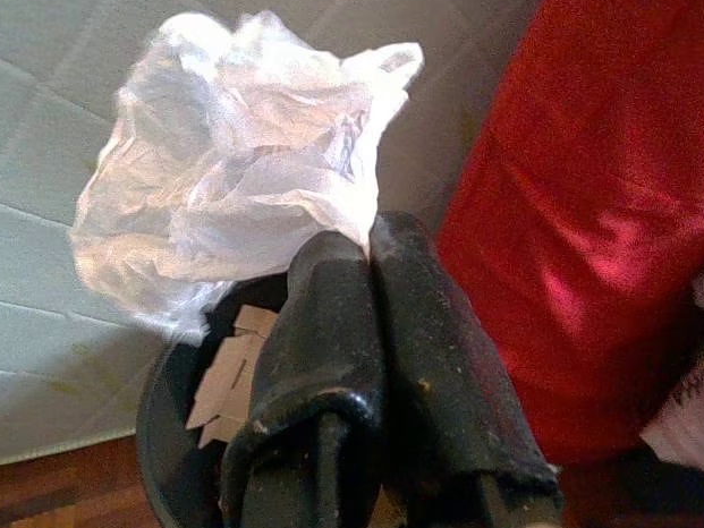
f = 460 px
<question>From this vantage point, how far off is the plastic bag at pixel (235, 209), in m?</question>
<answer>0.105m</answer>
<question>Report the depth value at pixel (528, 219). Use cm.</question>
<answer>32.0cm</answer>
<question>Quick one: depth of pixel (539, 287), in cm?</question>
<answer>35.7cm</answer>
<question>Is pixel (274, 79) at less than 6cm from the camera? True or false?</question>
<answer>false</answer>
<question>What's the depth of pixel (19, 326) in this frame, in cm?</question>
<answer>43.0cm</answer>
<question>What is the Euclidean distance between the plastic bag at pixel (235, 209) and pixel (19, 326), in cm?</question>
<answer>43.8cm</answer>
